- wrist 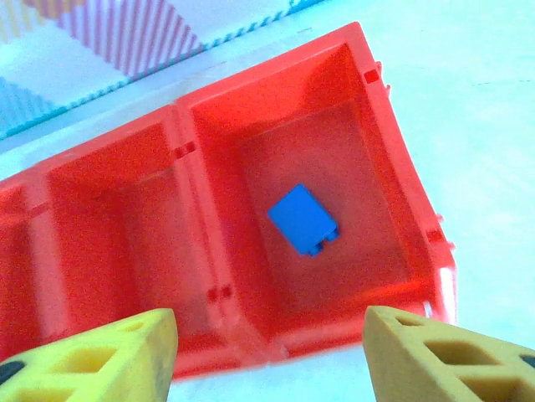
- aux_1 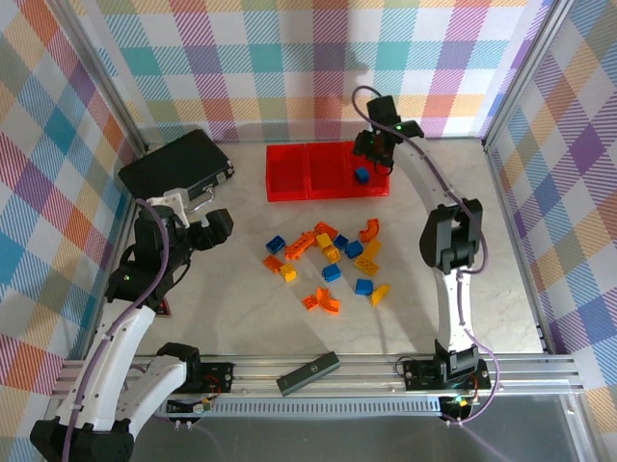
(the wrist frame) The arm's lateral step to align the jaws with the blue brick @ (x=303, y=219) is 24 mm to the right.
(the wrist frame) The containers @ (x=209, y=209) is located 110 mm from the end effector's fingertips.
